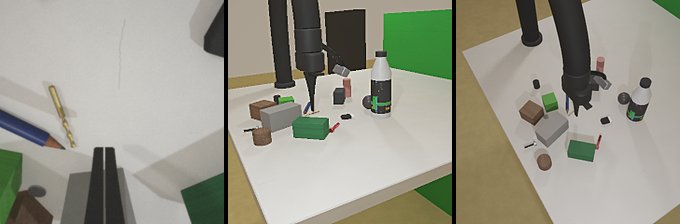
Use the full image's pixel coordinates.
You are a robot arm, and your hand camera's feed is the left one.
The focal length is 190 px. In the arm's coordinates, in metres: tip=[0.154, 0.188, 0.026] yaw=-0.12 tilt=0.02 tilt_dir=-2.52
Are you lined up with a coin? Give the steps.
Coin: at (37, 191)
Where the gripper would land: (104, 130)
Gap right in the image ≈ -0.065 m
Gap up in the image ≈ -0.076 m
Image right, in the arm's axes = (cos(yaw), sin(yaw)) = (cos(-0.12), sin(-0.12)) = (0.993, -0.120)
Image up, in the arm's axes = (-sin(yaw), cos(yaw)) = (0.120, 0.993)
Move = gap right × image right + gap up × image up = -0.065 × (0.993, -0.120) + (-0.076) × (0.120, 0.993) = (-0.074, -0.068) m
Goal = tip + move = (0.154, 0.188) + (-0.074, -0.068) = (0.080, 0.120) m
Length of the move = √((-0.074)² + (-0.068)²) = 0.100 m
Lined up (within 0.02 m)? 0.100 ≥ 0.02, so no
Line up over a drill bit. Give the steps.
Drill bit: at (61, 113)
Where the gripper would land: (104, 130)
Gap right in the image ≈ -0.028 m
Gap up in the image ≈ 0.018 m
Image right, in the arm's axes = (cos(yaw), sin(yaw)) = (cos(-0.12), sin(-0.12)) = (0.993, -0.120)
Image up, in the arm's axes = (-sin(yaw), cos(yaw)) = (0.120, 0.993)
Move = gap right × image right + gap up × image up = -0.028 × (0.993, -0.120) + 0.018 × (0.120, 0.993) = (-0.026, 0.021) m
Goal = tip + move = (0.154, 0.188) + (-0.026, 0.021) = (0.128, 0.209) m
Length of the move = √((-0.026)² + 0.021²) = 0.033 m
Lined up already (within 0.02 m)? 0.033 ≥ 0.02, so no
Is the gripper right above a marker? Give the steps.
Marker: at (0, 118)
Where the gripper would land: (104, 130)
Gap right in the image ≈ -0.069 m
Gap up in the image ≈ 0.017 m
Image right, in the arm's axes = (cos(yaw), sin(yaw)) = (cos(-0.12), sin(-0.12)) = (0.993, -0.120)
Image up, in the arm's axes = (-sin(yaw), cos(yaw)) = (0.120, 0.993)
Move = gap right × image right + gap up × image up = -0.069 × (0.993, -0.120) + 0.017 × (0.120, 0.993) = (-0.066, 0.025) m
Goal = tip + move = (0.154, 0.188) + (-0.066, 0.025) = (0.088, 0.213) m
Length of the move = √((-0.066)² + 0.025²) = 0.071 m
Lined up (within 0.02 m)? 0.071 ≥ 0.02, so no
